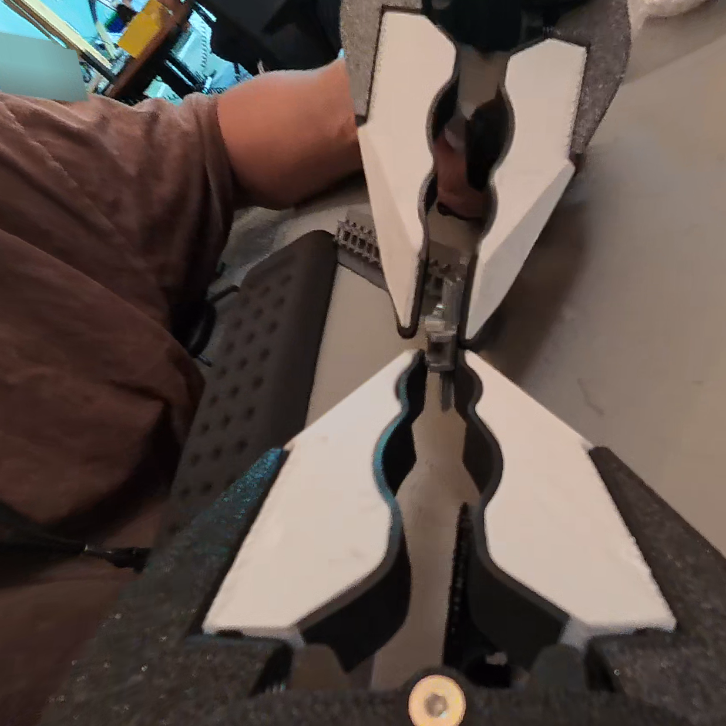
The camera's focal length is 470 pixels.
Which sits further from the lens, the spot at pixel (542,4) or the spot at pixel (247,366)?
the spot at pixel (247,366)
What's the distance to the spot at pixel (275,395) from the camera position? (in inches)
approx. 11.5 in
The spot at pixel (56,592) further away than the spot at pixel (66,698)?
yep
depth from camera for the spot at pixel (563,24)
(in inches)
approx. 6.1 in
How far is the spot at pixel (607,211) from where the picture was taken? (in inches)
approx. 8.3 in
